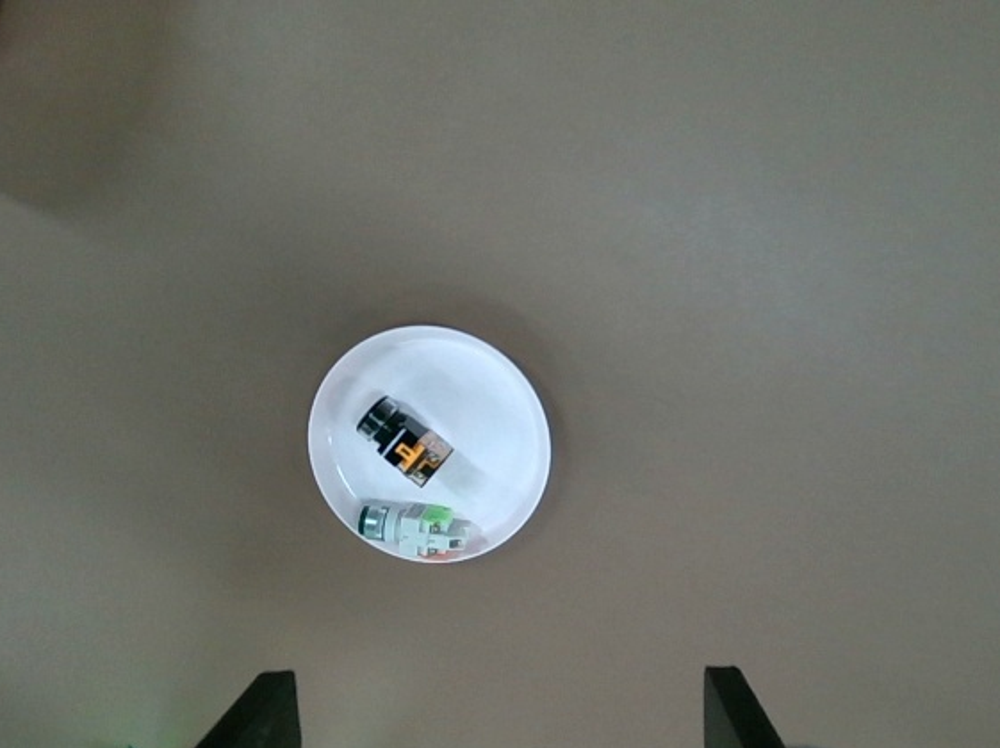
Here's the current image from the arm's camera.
Operator: How far in front of the end effector tip, along its axis, is the plate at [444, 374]?
Robot: About 14.2 in
Operator: Sideways, where's the plate compared to the fingertips?
Robot: Left: 2.4 in
Operator: Robot, how far up or down in your own frame do you need to shift to line up with the plate?
Robot: Up: 2.4 in
